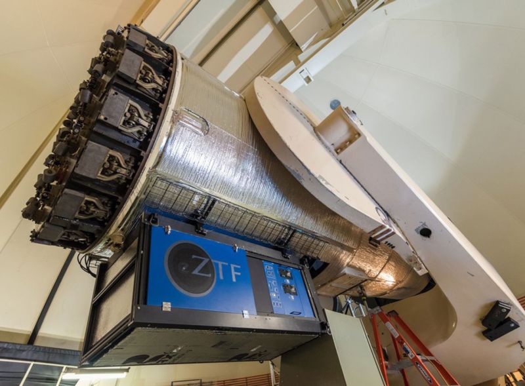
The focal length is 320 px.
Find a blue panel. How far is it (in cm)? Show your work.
Location: (197, 274)
Edge pixels: (150, 257), (252, 293)
Size in the image = sqrt((252 - 150)^2 + (293 - 257)^2) = 108 px
Physical size ≈ 76.6 cm
Depth = focal length * physical size / size in the image = 320 * 76.6 / 108 = 227.0 cm
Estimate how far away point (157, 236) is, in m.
2.252
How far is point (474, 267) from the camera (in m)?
3.095
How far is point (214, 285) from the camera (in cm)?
229.2
